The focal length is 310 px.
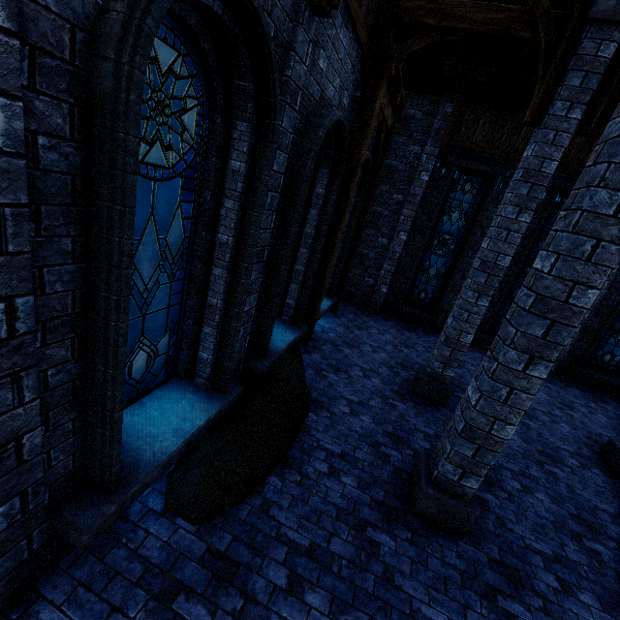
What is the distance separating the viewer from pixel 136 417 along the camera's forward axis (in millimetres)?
3520

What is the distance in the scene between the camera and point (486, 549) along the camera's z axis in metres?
3.91

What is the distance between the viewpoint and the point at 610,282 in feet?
30.0

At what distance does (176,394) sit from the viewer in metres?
4.02

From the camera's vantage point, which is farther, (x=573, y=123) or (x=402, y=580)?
(x=573, y=123)

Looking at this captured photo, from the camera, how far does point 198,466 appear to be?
3781mm

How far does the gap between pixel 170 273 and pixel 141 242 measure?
1.84 ft

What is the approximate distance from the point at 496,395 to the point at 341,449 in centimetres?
244

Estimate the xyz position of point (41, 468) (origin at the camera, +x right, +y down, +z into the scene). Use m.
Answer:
(-1.93, 1.14, 2.22)

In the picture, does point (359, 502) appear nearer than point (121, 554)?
No

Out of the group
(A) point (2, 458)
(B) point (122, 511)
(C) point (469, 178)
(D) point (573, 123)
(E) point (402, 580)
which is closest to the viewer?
(A) point (2, 458)

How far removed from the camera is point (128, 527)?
3104 millimetres

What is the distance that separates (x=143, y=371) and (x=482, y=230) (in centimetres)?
1046

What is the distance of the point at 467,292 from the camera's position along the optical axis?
239 inches

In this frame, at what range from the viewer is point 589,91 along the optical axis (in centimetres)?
477

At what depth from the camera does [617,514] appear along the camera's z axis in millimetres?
5094

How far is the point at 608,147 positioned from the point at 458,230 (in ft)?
27.1

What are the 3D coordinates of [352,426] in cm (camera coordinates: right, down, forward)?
(73, 203, 539)

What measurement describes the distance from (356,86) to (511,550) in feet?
25.1

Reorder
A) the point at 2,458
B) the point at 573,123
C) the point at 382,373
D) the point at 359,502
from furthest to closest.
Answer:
the point at 382,373, the point at 573,123, the point at 359,502, the point at 2,458

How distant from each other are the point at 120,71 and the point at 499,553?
5951 mm

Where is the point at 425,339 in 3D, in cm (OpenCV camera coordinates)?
(389, 99, 1042)

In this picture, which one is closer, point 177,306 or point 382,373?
point 177,306
